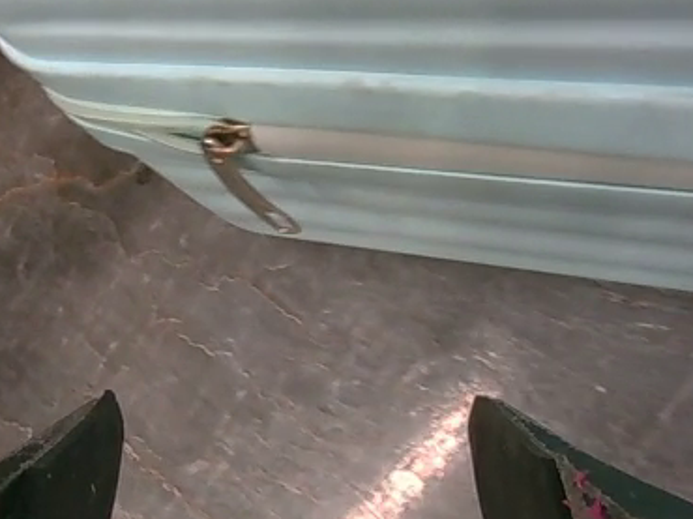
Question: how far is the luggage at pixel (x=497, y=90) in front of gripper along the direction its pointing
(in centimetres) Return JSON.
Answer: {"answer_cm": 4.6}

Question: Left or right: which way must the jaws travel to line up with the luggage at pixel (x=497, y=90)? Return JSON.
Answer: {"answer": "right"}

